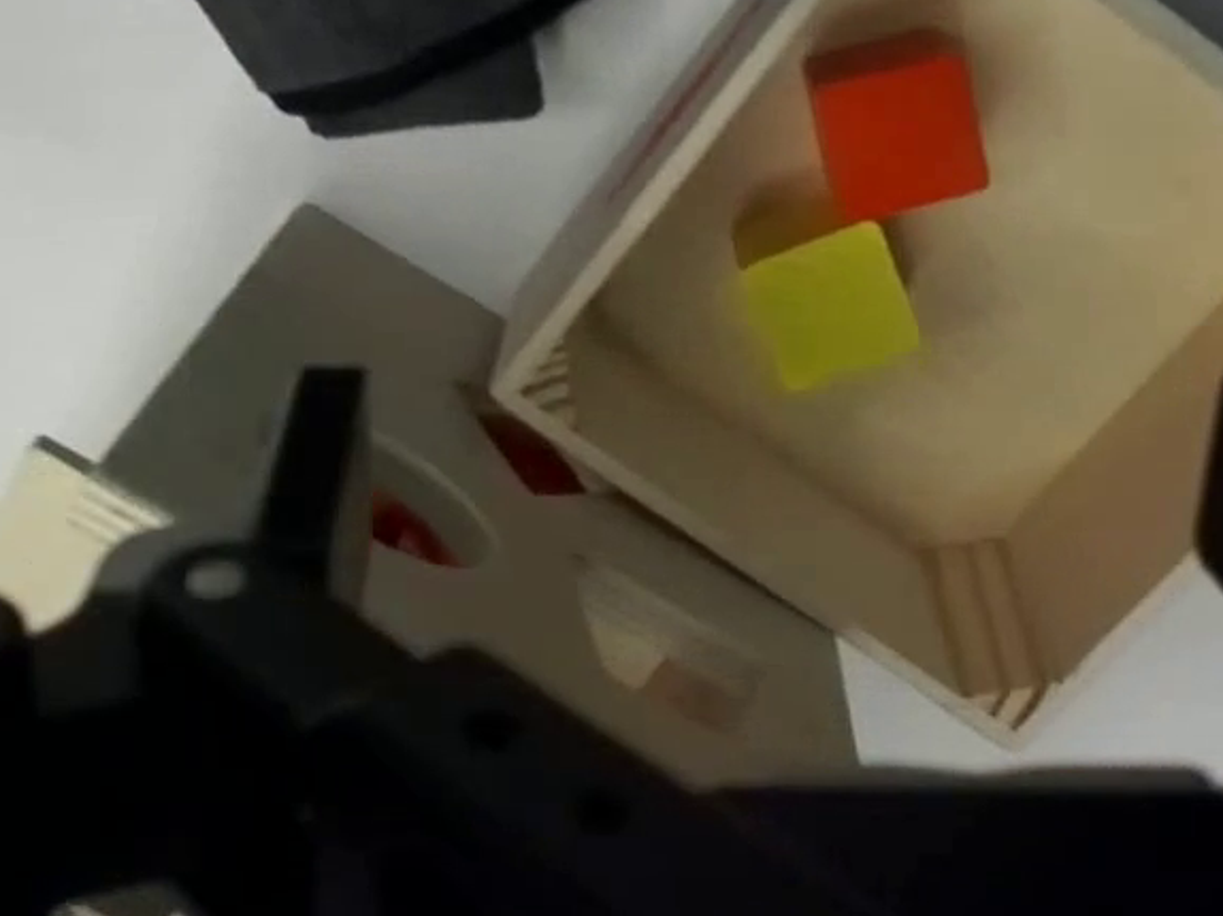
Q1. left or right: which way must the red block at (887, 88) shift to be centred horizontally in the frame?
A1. left

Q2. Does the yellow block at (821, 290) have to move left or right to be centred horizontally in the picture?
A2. left

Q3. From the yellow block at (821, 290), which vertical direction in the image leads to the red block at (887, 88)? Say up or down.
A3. up

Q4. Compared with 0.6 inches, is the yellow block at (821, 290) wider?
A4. yes

